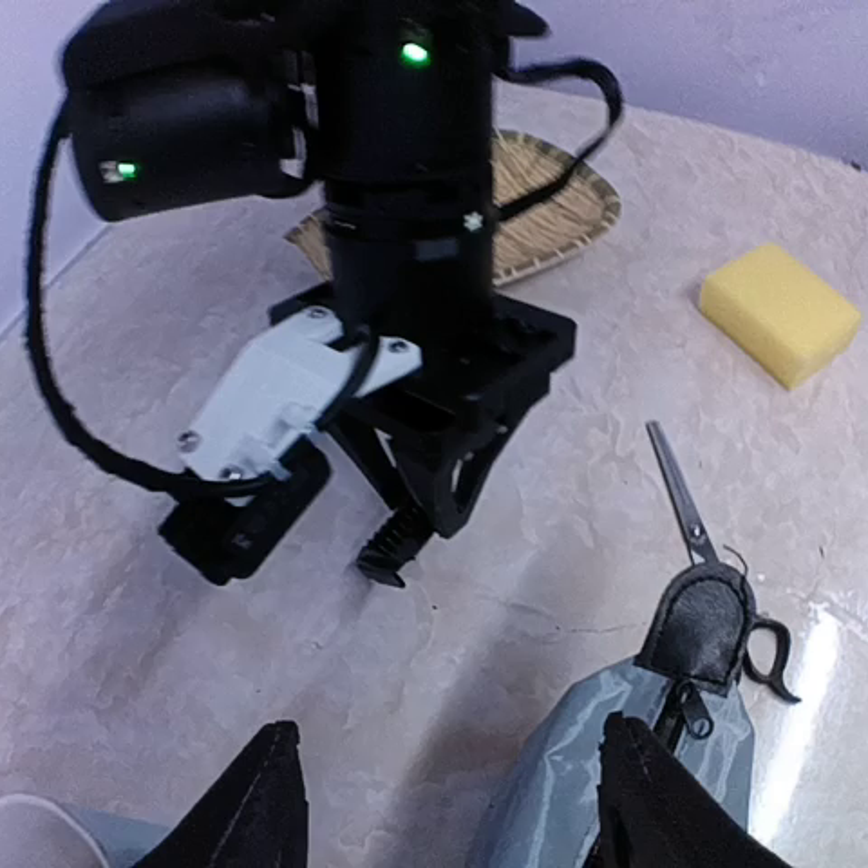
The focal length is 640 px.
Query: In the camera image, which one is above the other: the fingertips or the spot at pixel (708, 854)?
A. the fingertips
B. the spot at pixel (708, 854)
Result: A
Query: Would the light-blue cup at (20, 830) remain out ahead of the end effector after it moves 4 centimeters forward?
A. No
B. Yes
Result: A
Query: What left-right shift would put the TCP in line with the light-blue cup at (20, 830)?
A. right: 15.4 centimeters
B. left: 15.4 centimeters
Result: B
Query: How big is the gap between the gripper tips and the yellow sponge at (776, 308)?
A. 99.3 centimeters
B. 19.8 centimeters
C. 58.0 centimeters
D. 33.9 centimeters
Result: D
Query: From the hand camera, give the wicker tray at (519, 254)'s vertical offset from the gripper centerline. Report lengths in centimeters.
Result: up: 1.4 centimeters
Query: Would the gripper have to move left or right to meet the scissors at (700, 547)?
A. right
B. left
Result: A
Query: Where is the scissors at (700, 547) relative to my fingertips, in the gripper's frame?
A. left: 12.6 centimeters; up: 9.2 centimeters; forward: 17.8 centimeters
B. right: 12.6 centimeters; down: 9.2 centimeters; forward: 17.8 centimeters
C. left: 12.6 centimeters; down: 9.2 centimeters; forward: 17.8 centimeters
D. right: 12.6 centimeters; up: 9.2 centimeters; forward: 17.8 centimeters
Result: B
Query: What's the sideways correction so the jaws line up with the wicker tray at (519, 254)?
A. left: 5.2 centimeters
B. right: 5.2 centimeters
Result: B
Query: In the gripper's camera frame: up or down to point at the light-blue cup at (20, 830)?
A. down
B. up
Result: A
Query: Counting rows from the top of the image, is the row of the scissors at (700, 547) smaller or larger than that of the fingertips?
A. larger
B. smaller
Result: B
